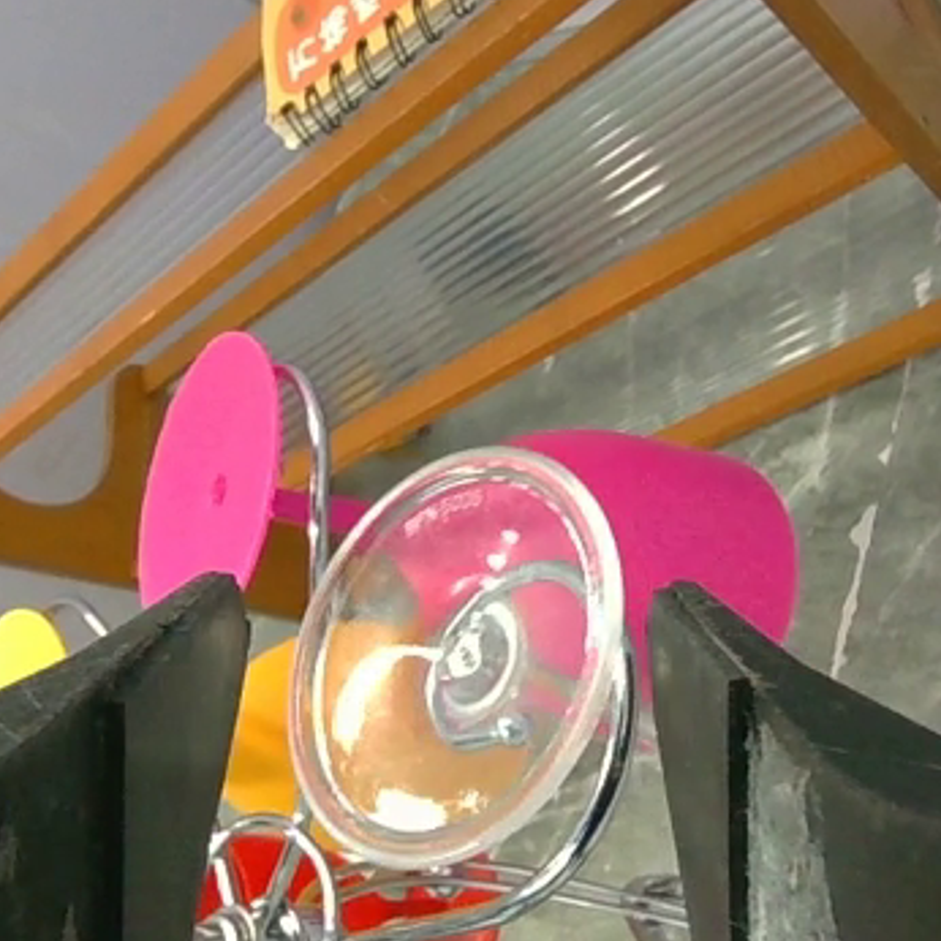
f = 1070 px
Query: fingertips—the rack at pixel x=700, y=63 distance?
Result: It measures 13.7 inches.
